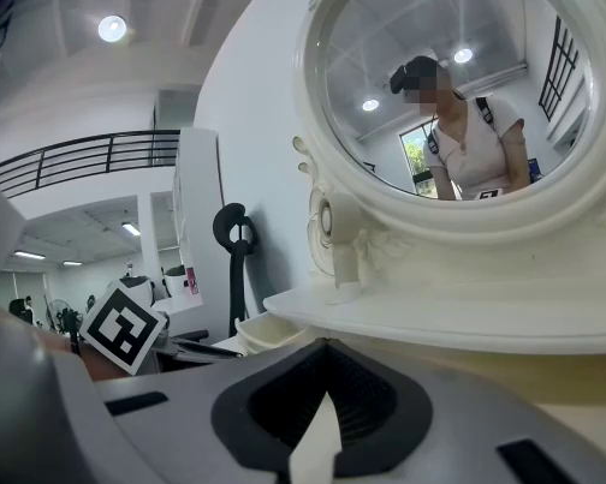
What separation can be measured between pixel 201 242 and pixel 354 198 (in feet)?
3.554

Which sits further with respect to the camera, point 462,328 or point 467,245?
point 467,245

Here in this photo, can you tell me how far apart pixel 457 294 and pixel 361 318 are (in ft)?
0.391

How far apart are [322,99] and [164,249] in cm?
424.1

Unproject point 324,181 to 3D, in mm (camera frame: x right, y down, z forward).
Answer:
(37, -112, 329)

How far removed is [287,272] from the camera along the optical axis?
22.94 inches

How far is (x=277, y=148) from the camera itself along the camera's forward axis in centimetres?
53.1

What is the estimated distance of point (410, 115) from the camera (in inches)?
8.69

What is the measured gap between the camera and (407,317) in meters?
0.144

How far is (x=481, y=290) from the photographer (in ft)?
0.477

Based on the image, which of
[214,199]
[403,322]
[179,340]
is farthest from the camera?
[214,199]

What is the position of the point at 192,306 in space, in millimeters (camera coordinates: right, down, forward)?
(-675, 379, 996)

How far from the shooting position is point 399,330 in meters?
0.129

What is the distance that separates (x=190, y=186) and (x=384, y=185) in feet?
4.025

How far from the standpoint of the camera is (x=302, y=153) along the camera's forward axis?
14.57 inches

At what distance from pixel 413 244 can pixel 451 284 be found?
0.073 metres

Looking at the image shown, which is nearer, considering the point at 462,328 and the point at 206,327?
the point at 462,328

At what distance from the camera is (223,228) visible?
57.1 centimetres

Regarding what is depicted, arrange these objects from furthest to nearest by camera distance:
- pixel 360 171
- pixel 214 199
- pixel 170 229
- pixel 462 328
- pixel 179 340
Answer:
1. pixel 170 229
2. pixel 214 199
3. pixel 360 171
4. pixel 179 340
5. pixel 462 328

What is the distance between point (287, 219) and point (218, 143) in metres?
1.086

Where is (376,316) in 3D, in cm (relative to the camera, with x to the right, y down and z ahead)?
(7.5, 7.7, 16.7)

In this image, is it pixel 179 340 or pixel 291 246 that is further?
pixel 291 246

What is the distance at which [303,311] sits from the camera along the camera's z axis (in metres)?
0.231
